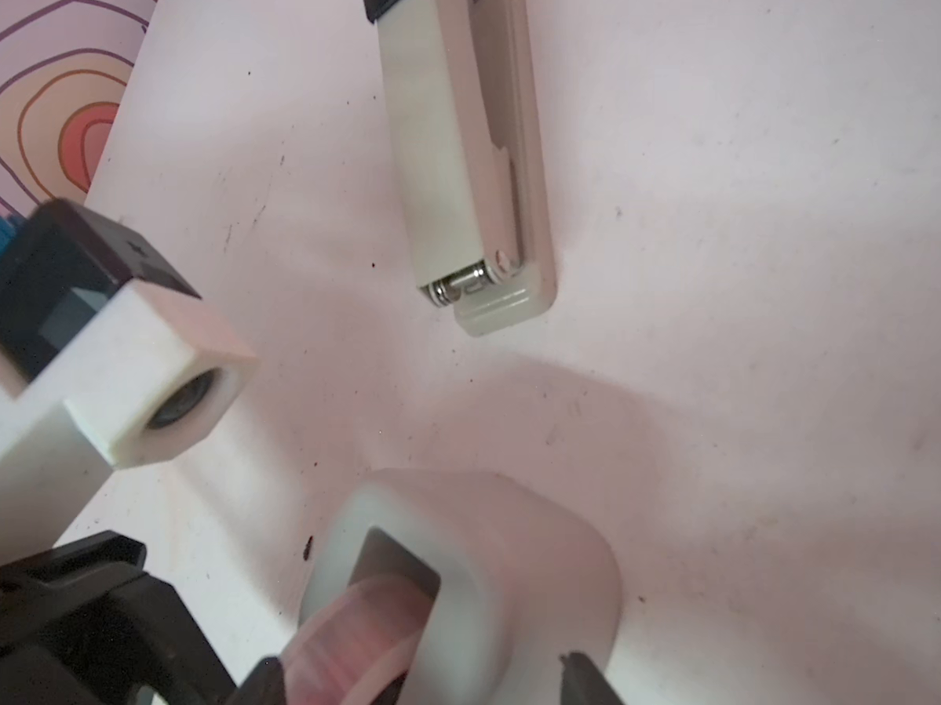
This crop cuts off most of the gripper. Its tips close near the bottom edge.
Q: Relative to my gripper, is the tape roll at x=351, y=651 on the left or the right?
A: Left, no doubt.
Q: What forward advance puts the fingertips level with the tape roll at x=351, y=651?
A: I'd say 12 mm.
